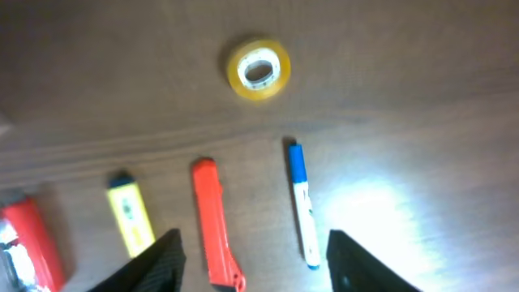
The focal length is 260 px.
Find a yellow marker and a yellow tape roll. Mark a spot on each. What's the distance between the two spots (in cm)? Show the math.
Yellow marker: pixel (125, 198), depth ~ 25.2 cm
Yellow tape roll: pixel (262, 53), depth ~ 23.5 cm
Offset across the image ~ 18.7 cm
Depth offset = 25.2 - 23.5 = 1.7 cm
Distance = sqrt(offset across the image**2 + depth offset**2) = sqrt(18.7**2 + 1.7**2) = 18.8 cm
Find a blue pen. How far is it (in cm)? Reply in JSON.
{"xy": [298, 170], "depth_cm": 26.4}
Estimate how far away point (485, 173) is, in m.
0.29
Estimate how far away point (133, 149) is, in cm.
25.9
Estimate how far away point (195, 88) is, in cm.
25.4
